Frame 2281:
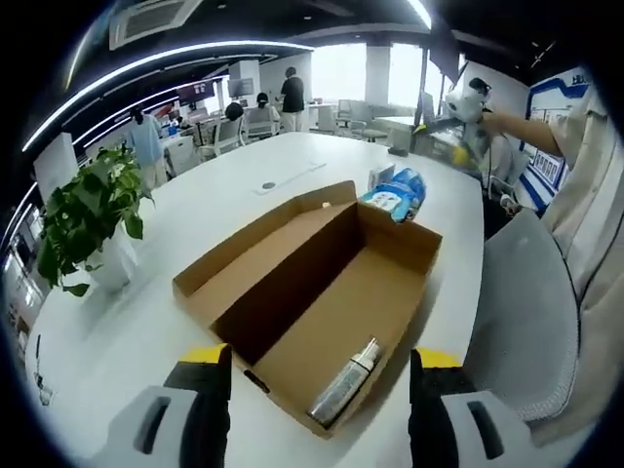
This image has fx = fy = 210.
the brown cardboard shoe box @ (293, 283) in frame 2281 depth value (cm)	26.8
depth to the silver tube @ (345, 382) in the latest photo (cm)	18.8
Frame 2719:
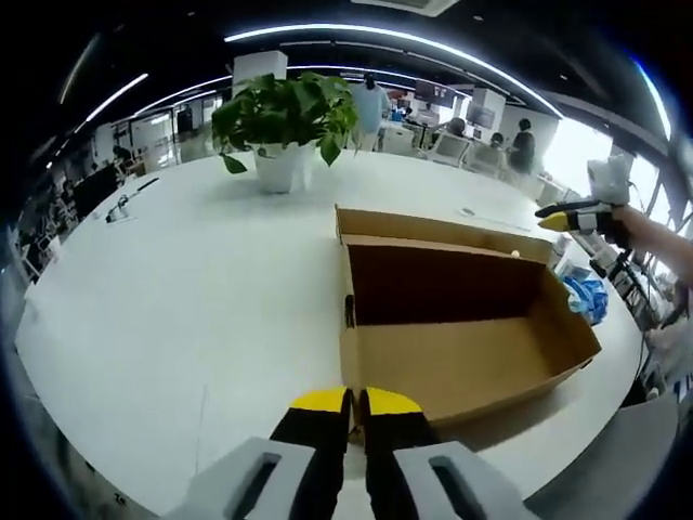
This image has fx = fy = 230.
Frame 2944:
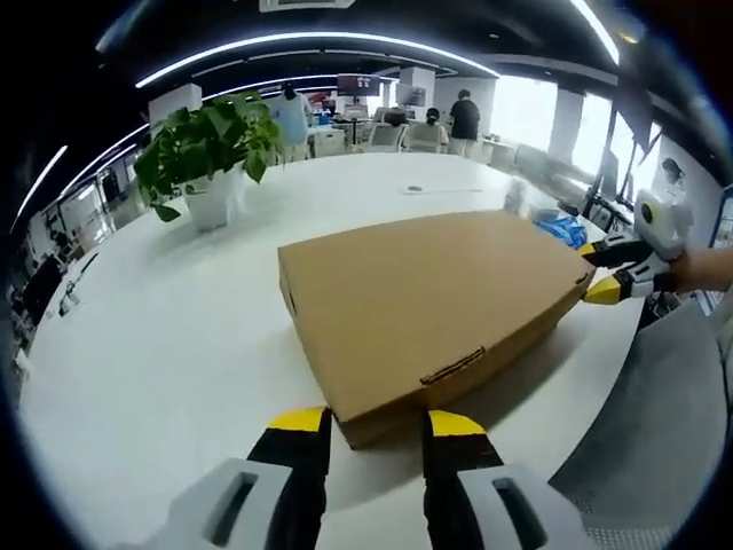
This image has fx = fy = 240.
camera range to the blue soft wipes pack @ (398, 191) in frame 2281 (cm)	45.4
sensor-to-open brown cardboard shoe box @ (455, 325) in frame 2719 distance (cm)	25.4
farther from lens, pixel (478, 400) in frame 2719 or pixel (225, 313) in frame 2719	pixel (225, 313) in frame 2719
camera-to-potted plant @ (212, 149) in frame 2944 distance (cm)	28.6
